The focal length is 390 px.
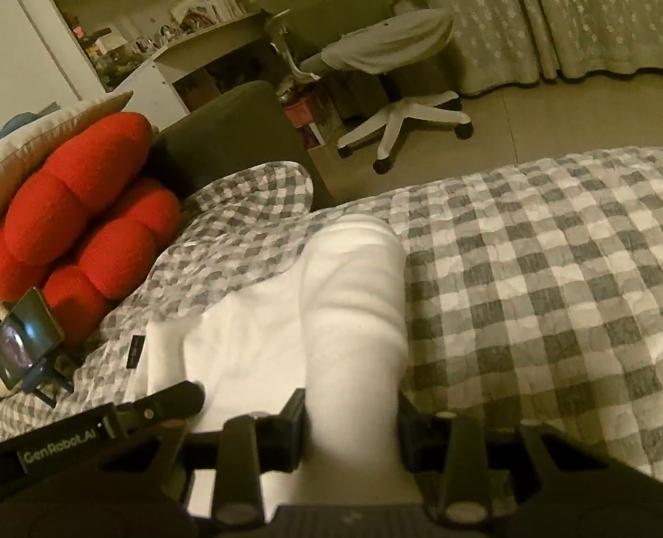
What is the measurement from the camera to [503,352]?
18.1 cm

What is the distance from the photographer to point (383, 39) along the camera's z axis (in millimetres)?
1057

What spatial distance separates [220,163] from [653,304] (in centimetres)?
62.4

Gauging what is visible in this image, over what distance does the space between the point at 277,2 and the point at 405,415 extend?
62.92 inches

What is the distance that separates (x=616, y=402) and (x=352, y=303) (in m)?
0.128

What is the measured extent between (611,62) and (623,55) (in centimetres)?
7.7

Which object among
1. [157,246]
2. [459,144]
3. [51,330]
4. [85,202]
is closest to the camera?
[51,330]

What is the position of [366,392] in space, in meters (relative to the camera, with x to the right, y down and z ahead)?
(0.011, 0.039, 0.116)

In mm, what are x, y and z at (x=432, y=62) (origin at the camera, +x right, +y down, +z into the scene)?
(437, -938, 1525)

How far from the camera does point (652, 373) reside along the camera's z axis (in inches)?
5.06

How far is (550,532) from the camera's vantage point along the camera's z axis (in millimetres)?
42

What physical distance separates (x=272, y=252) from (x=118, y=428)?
0.256 meters

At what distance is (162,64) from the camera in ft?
3.289

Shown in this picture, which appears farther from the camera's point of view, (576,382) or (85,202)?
(85,202)

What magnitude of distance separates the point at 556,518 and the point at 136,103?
1384 mm

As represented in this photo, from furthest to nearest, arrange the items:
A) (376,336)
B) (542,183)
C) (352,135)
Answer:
(352,135)
(542,183)
(376,336)

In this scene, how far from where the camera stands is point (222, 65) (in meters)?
1.599

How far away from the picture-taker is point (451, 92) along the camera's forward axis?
1525mm

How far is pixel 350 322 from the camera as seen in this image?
146 mm

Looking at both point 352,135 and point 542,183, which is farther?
point 352,135

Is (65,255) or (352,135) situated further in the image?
(352,135)

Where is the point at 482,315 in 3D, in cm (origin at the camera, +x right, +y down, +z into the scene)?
(8.5, 2.5, 20.5)

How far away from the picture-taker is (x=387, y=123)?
4.573ft
